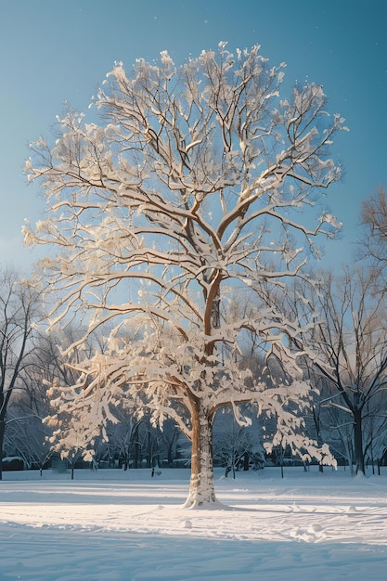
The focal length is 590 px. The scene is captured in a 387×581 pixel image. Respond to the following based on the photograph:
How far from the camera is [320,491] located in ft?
72.9

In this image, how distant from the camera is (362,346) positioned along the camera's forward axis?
117 feet

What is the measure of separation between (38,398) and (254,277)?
44.9 meters

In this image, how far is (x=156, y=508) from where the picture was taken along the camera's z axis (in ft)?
50.1

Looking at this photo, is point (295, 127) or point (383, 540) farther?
point (295, 127)

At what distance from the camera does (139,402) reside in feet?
58.3

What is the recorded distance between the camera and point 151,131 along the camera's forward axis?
55.2ft

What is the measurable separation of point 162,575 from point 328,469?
189 ft

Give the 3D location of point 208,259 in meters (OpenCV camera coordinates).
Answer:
(0.40, -0.83, 15.80)

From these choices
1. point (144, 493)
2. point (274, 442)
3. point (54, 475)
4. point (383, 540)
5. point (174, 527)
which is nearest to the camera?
point (383, 540)

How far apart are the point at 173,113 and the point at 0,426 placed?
29.8 metres

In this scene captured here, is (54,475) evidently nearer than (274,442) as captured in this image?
No

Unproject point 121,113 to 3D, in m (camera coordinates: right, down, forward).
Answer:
(-2.06, -5.02, 16.84)

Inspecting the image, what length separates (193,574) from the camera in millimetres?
6301

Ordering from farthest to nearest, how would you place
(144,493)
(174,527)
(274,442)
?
(144,493), (274,442), (174,527)

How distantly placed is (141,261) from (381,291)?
15.1 m

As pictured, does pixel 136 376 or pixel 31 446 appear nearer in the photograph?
pixel 136 376

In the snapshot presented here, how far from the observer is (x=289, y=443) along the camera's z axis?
51.7 ft

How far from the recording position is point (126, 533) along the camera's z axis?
1019cm

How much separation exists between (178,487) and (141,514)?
52.1 ft

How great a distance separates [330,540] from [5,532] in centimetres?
555

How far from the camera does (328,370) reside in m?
34.4

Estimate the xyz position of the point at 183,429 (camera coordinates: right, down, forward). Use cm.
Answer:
(-29, 395, 1688)
